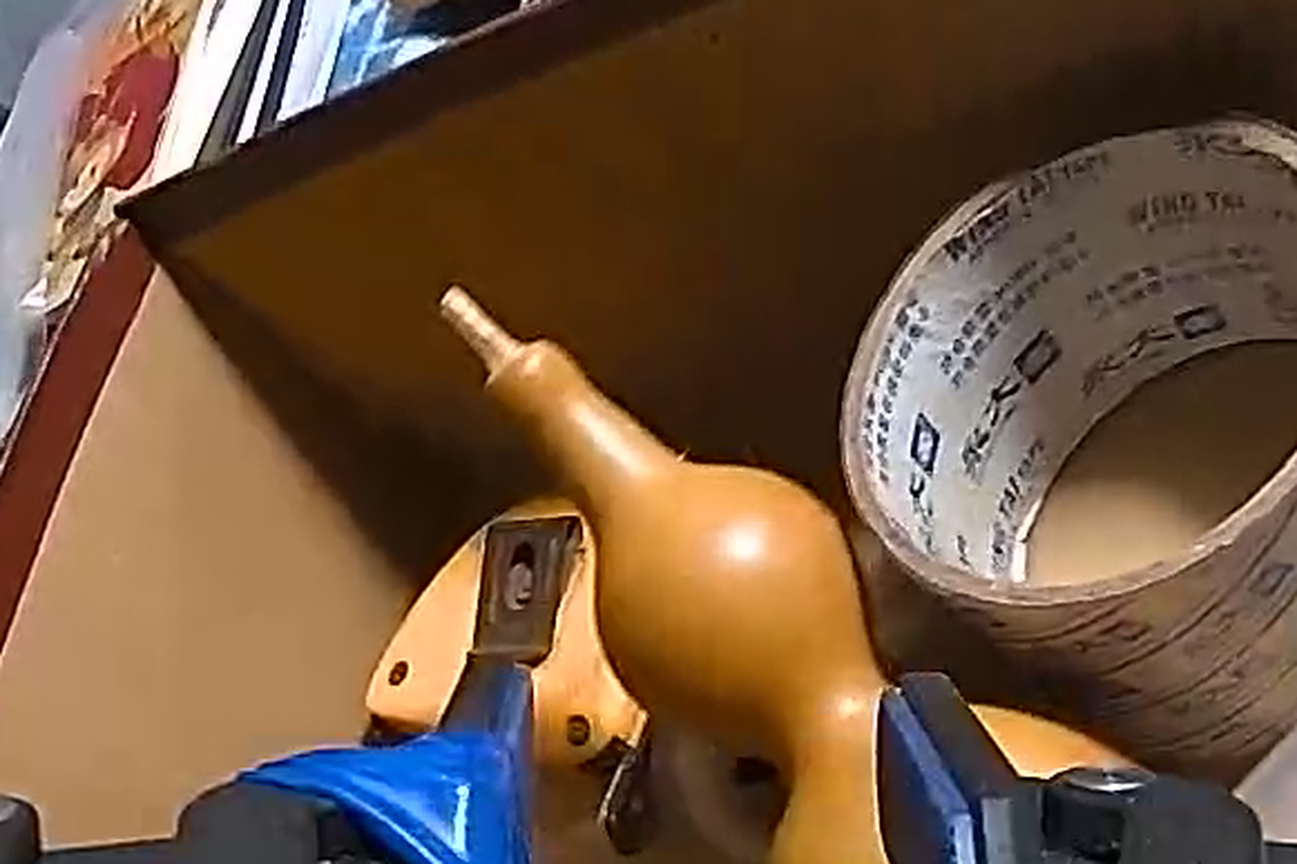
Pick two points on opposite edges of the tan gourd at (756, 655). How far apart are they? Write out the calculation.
Actual size ~ 3.4 cm
Opposite edges: (649, 707), (860, 605)
Size in pixels = sqrt((860 - 649)**2 + (707 - 605)**2) = 234 px
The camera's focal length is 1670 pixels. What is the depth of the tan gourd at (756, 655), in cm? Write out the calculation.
Depth = focal length * actual size / size in pixels = 1670 * 3.4 / 234 = 24.3 cm
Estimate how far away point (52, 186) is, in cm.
60.8
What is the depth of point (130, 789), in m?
0.28
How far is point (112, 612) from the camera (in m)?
0.29
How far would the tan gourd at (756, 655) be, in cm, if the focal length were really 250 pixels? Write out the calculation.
Depth = focal length * actual size / size in pixels = 250 * 3.4 / 234 = 3.6 cm
